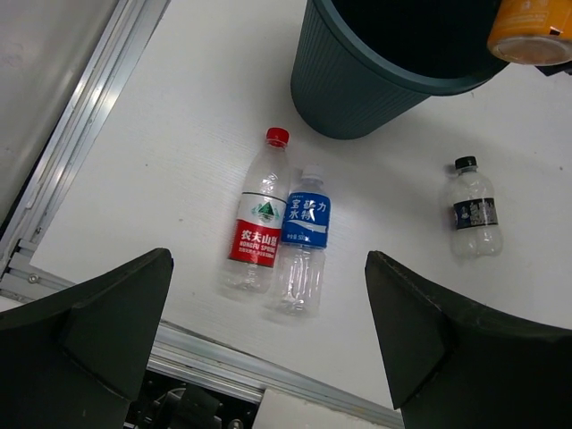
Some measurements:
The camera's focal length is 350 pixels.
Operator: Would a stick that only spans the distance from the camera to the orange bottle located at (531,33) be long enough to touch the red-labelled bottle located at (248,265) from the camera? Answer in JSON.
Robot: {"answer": "no"}
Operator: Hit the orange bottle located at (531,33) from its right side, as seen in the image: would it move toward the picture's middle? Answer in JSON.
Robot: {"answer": "yes"}
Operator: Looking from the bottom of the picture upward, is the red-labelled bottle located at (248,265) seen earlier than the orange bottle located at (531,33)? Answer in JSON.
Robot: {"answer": "yes"}
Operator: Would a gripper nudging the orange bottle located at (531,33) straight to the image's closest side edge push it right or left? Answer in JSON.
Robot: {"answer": "right"}
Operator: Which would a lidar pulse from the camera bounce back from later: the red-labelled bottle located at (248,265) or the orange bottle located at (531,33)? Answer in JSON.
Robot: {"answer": "the red-labelled bottle"}
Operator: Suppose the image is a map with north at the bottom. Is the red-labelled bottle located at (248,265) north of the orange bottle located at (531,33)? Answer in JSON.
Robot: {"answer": "yes"}
